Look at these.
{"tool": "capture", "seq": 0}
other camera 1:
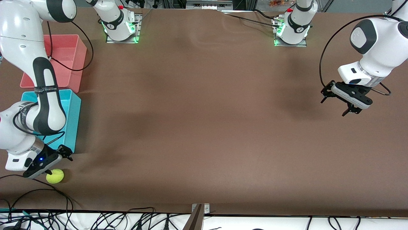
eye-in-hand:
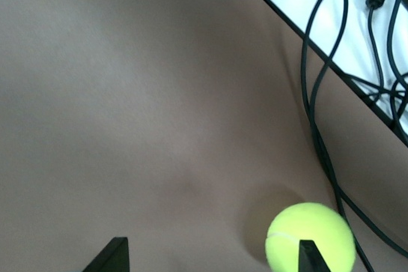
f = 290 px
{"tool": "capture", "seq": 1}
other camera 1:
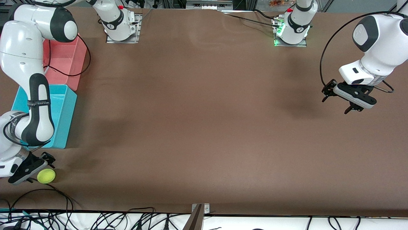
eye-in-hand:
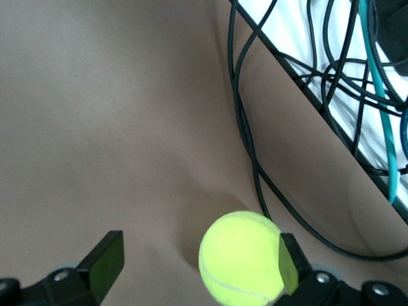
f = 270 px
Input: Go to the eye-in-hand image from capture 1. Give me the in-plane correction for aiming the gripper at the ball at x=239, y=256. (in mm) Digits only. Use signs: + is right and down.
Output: (23, 14)
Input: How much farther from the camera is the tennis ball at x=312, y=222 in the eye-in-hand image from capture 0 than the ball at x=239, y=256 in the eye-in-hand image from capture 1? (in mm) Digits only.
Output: 34
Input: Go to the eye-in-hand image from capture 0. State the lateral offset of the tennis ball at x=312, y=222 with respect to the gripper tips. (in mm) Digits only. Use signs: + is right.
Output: 65
